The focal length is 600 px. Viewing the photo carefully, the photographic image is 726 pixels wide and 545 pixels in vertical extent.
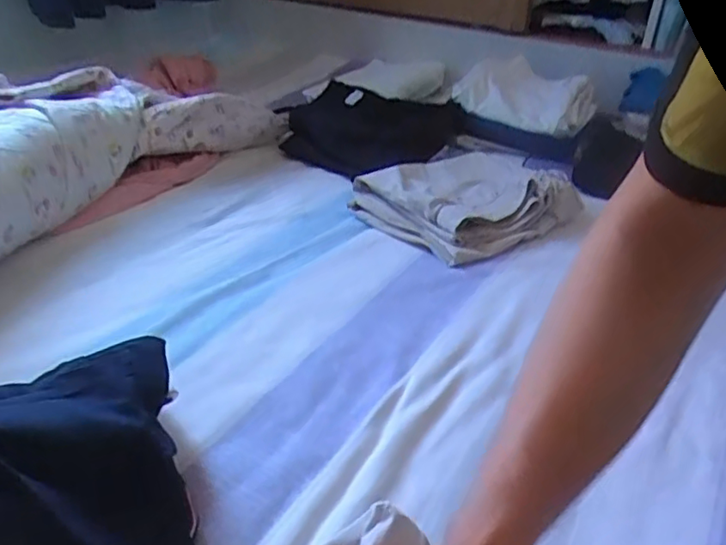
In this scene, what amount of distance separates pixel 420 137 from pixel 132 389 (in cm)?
72.4

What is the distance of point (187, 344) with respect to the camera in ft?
2.139

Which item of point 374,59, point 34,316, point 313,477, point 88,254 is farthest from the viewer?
point 374,59

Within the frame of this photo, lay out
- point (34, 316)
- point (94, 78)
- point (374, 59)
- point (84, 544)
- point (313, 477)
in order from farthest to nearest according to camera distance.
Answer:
point (374, 59) → point (94, 78) → point (34, 316) → point (313, 477) → point (84, 544)

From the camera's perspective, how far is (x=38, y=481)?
378 mm

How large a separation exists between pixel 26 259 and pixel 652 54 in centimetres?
111.5

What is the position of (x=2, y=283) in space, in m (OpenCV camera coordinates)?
(-0.422, 0.013, 0.703)

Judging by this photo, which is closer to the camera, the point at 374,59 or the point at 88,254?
the point at 88,254

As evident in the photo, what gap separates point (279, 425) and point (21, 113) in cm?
56.9

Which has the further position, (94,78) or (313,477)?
(94,78)

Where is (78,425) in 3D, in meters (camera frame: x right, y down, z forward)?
(-0.196, 0.106, 0.414)

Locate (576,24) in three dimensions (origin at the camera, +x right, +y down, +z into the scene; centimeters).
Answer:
(45.0, -52.3, 126.9)

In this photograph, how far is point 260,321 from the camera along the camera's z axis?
69.2 centimetres

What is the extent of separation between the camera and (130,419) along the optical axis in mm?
431

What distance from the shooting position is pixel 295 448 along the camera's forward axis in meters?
0.543

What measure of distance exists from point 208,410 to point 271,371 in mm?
76

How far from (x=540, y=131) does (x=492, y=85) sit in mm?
139

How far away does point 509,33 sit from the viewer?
50.64 inches

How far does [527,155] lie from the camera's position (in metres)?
1.031

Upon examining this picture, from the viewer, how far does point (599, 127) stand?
42.25 inches

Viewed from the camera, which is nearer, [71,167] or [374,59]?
[71,167]

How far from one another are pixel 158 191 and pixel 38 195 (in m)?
0.181

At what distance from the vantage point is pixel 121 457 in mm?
415
